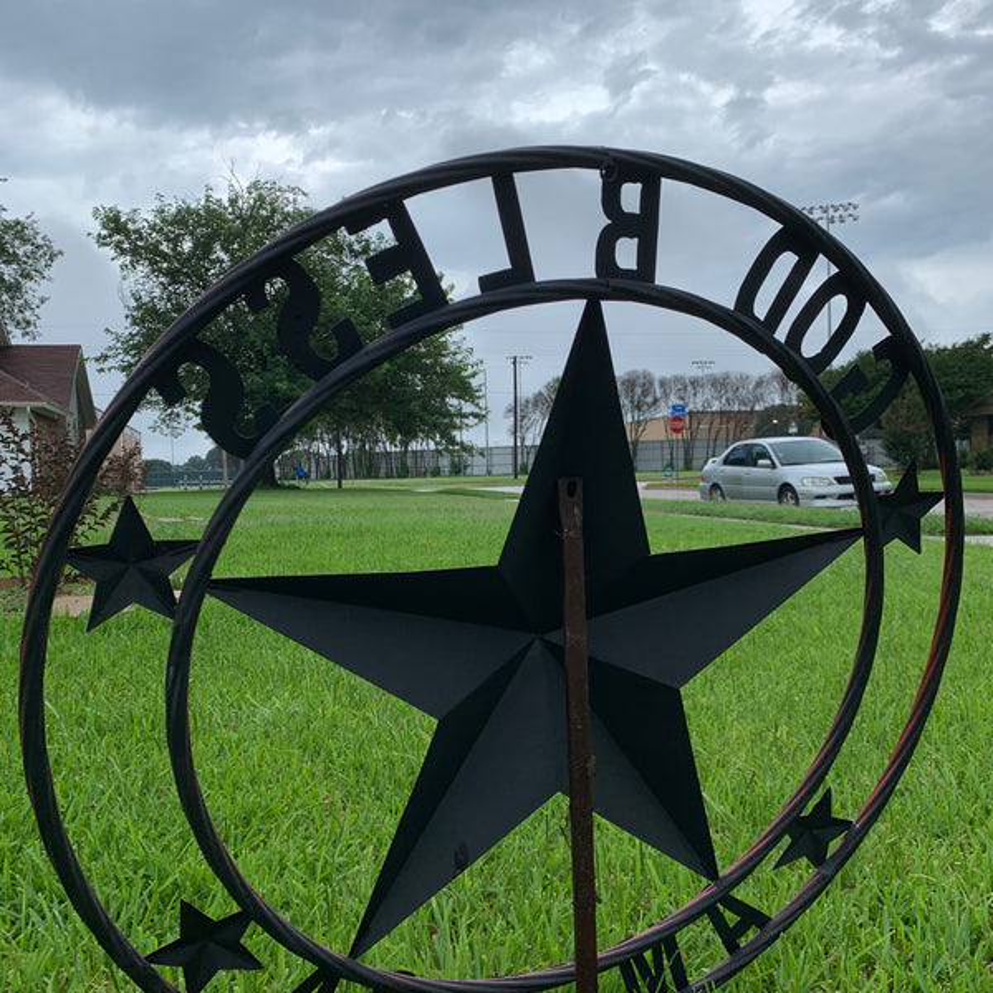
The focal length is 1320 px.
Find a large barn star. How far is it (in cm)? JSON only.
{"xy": [518, 656], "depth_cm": 114.9}
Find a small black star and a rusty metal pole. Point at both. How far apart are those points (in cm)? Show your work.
Small black star: at (131, 568), depth: about 108.9 cm
Rusty metal pole: at (578, 732), depth: about 110.7 cm
Difference across the image: about 39.5 cm
Depth difference = 110.7 - 108.9 = 1.8 cm
Total distance = sqrt(difference across the image^2 + depth difference^2) = sqrt(39.5^2 + 1.8^2) = 39.5 cm
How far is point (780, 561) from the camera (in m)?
1.25
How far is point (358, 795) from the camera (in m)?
1.72
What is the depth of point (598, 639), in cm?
117.8
